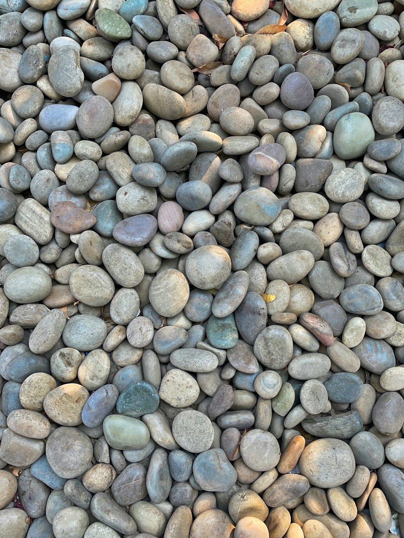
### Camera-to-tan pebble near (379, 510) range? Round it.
52 cm

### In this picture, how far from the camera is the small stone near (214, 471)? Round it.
52 cm

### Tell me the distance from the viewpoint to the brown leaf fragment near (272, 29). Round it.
65 cm

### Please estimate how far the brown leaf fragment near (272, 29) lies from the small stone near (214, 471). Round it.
59 cm

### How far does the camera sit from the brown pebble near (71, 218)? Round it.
59 cm

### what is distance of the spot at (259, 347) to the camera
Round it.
57 cm

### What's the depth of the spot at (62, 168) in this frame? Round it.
62 cm

